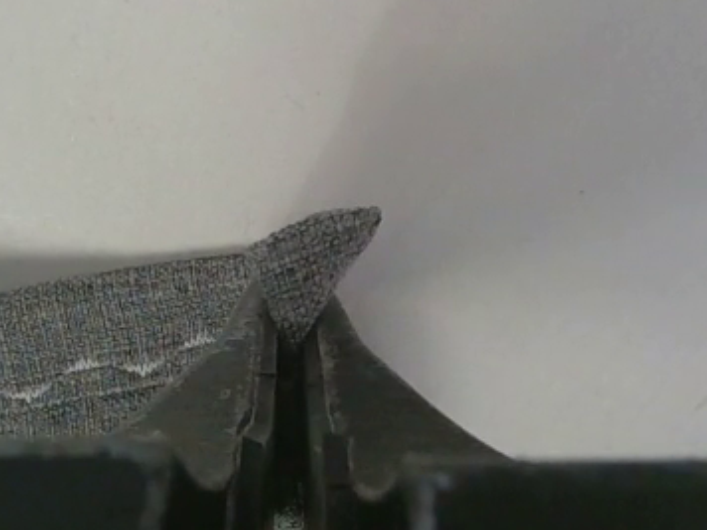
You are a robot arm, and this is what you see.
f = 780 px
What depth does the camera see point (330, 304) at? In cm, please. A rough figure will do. 13
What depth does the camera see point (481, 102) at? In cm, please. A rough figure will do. 14
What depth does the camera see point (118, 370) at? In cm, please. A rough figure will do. 15
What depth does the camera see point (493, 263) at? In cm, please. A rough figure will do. 15
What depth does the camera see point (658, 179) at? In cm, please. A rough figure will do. 15
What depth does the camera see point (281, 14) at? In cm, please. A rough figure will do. 13
